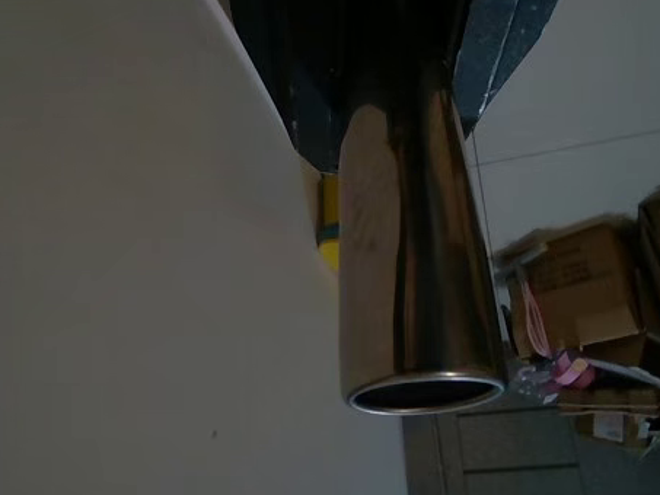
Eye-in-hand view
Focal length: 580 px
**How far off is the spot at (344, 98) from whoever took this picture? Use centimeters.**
7.5

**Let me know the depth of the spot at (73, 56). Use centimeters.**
44.6

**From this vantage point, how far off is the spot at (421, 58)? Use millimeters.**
70

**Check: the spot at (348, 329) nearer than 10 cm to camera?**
yes

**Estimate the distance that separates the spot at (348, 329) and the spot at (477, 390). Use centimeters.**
1.8

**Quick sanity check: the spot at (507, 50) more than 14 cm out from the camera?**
no

